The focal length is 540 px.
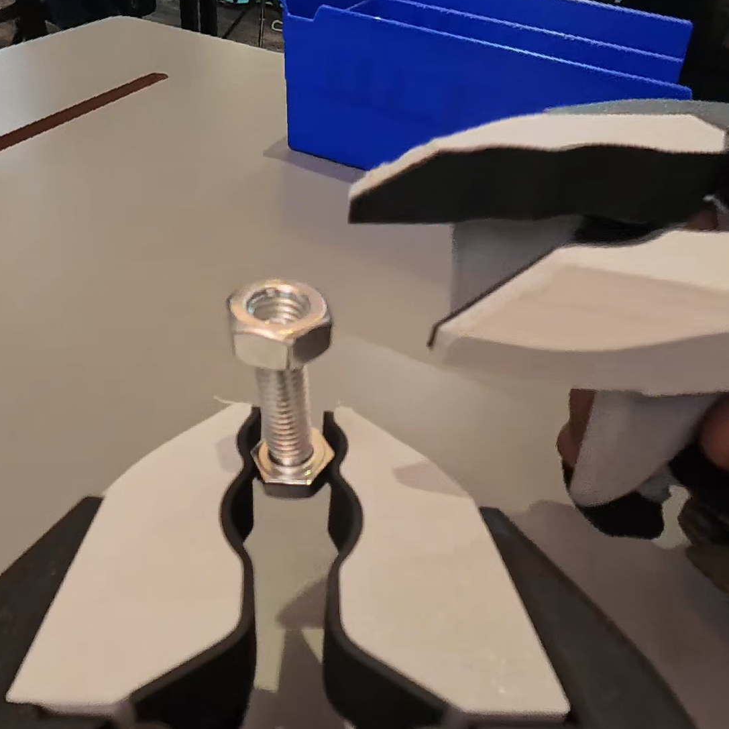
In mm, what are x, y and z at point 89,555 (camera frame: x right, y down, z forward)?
(-42, 29, 73)

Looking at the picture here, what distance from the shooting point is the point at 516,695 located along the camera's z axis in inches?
2.43

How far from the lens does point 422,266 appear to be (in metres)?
0.384

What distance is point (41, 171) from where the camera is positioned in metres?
0.404

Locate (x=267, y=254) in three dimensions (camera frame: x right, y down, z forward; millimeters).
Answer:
(-68, -67, 365)

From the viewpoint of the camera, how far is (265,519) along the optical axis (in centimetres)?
21.2

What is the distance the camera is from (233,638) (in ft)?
0.208

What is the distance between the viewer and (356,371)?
0.962 feet

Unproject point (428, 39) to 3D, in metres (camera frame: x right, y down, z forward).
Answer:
(0.035, -0.204, 0.402)

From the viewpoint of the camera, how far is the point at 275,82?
62.1cm

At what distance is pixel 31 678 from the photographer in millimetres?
55

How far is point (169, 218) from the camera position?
380mm
